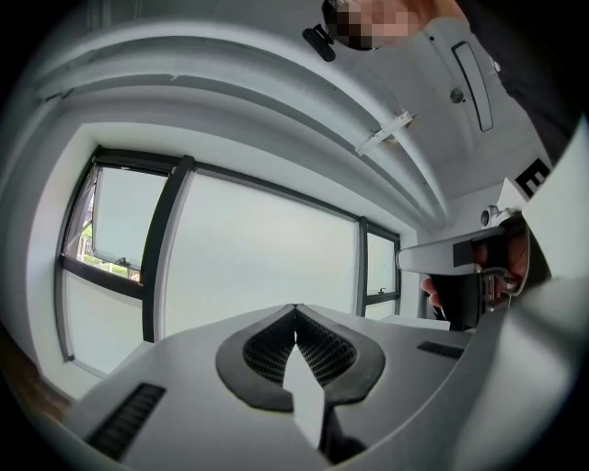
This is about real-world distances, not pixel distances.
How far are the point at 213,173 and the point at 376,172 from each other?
51.03 inches

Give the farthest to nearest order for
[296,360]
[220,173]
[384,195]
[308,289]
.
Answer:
1. [384,195]
2. [308,289]
3. [220,173]
4. [296,360]

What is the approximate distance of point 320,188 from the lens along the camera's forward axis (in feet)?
3.28

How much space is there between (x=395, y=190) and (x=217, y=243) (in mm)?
1675

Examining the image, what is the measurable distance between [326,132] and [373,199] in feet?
2.27

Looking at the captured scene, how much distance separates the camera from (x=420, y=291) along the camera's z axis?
139.4cm

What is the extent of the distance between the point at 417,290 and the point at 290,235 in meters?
1.79

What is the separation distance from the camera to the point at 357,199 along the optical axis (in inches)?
42.59

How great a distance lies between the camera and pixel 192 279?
713mm

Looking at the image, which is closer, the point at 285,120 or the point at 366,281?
the point at 285,120

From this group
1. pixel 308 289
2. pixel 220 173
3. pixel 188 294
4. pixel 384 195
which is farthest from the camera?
pixel 384 195

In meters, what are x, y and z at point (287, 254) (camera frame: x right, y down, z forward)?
(-0.056, 0.132, 1.038)

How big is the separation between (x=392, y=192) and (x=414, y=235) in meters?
0.81

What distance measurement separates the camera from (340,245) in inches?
51.77

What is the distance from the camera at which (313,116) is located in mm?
631

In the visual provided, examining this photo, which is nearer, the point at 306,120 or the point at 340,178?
the point at 306,120

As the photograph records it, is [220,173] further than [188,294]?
Yes

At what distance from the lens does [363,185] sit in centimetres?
108.1

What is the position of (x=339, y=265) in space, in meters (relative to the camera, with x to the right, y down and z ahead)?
(0.417, 0.270, 1.263)

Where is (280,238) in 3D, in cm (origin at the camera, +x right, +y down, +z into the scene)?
(-11.0, 1.4, 102.8)

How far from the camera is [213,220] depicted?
828mm

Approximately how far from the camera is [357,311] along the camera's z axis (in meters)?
1.22

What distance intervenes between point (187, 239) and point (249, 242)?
0.40 meters
